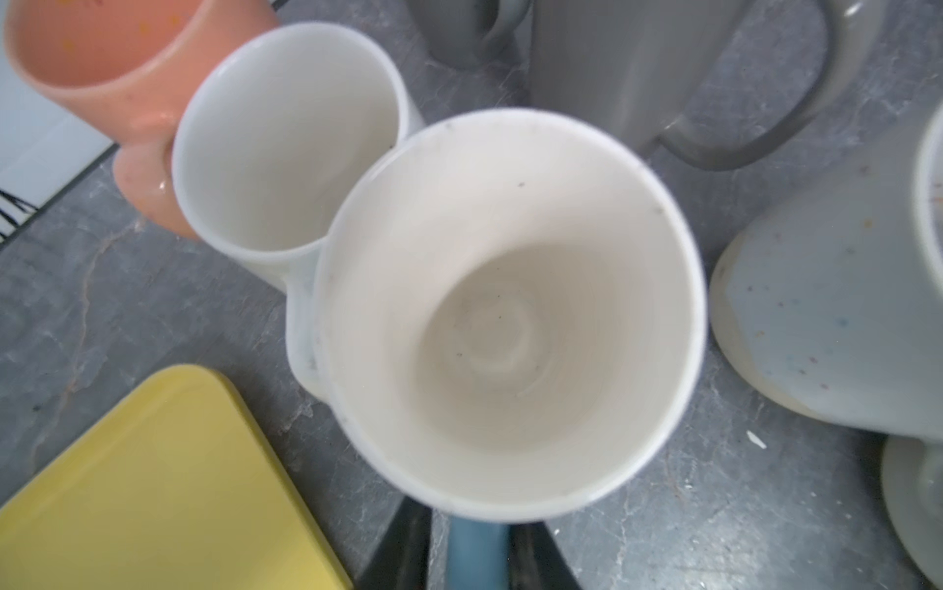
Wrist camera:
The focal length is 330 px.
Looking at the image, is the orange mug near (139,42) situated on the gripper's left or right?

left

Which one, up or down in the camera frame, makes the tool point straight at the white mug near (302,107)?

up

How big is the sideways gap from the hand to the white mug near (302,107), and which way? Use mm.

62 left

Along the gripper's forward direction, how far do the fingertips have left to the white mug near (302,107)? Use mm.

85

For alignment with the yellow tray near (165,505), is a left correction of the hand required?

yes

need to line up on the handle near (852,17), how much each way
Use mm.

98 right, 110 up

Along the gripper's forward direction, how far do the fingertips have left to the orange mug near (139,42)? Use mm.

125

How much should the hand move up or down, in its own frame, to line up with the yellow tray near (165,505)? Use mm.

76 down

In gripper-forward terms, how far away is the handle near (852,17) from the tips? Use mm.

41

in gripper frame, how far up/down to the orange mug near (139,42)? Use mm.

119 up

